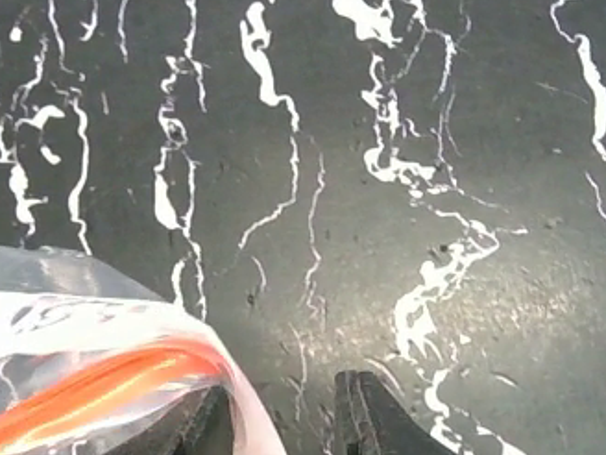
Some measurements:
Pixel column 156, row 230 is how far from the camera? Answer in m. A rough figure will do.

0.34 m

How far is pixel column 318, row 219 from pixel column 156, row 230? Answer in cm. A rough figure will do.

8 cm

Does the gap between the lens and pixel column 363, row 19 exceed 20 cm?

Yes

